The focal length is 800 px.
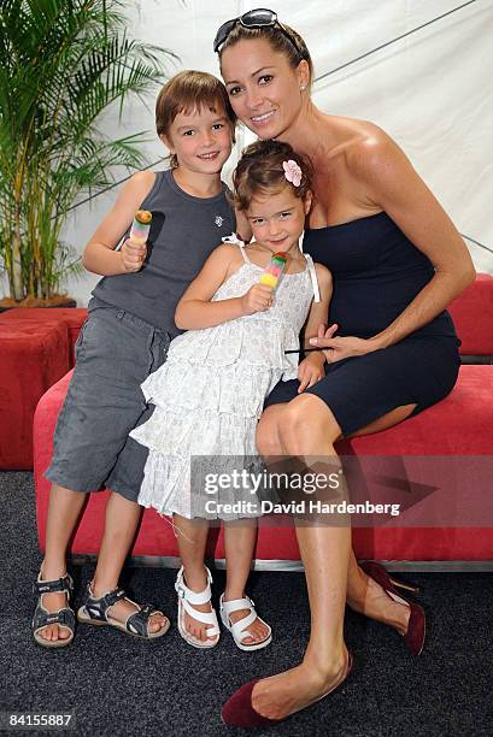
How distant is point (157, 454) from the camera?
5.68 feet

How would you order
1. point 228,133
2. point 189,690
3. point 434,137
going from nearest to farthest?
point 189,690
point 228,133
point 434,137

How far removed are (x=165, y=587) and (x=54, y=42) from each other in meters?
2.42

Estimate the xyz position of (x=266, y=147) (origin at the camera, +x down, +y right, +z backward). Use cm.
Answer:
(-50, 5, -182)

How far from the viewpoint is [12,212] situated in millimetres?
3652

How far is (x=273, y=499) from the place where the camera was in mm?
1755

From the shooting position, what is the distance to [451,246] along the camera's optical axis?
69.9 inches

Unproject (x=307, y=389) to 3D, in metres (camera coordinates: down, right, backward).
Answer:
(0.04, 0.13, -1.66)

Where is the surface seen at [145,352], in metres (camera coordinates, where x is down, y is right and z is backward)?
(-0.04, -0.23, -1.85)

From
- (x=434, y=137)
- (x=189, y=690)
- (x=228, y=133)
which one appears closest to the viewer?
(x=189, y=690)

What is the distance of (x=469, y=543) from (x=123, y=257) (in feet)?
3.50

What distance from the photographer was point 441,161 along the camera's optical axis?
13.1 feet

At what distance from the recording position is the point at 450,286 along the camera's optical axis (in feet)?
5.85

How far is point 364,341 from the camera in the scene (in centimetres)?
177

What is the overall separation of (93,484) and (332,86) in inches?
110

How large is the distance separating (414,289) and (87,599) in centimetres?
104

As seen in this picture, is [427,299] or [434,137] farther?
[434,137]

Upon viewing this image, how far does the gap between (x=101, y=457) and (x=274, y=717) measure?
0.67 m

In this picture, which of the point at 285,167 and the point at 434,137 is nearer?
the point at 285,167

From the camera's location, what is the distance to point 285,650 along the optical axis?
172 centimetres

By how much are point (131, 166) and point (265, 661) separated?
2.65m

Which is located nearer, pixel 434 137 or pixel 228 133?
pixel 228 133

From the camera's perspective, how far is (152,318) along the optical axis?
1.88m
